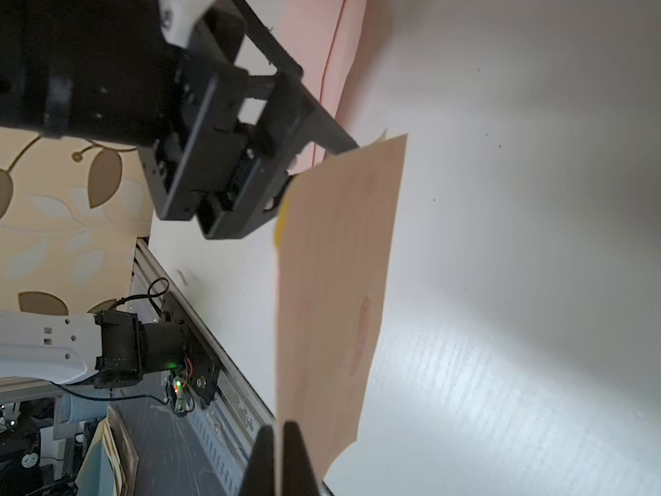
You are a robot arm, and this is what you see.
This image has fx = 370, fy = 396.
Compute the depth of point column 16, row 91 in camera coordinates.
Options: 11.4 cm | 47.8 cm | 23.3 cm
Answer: 11.4 cm
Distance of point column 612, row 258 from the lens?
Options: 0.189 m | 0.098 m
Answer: 0.189 m
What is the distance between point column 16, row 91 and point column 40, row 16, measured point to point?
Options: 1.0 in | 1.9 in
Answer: 1.0 in
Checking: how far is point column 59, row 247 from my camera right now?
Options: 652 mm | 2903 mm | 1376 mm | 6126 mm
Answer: 652 mm
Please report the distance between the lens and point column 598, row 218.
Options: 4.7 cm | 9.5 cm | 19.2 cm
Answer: 19.2 cm
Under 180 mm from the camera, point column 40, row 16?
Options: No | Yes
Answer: Yes
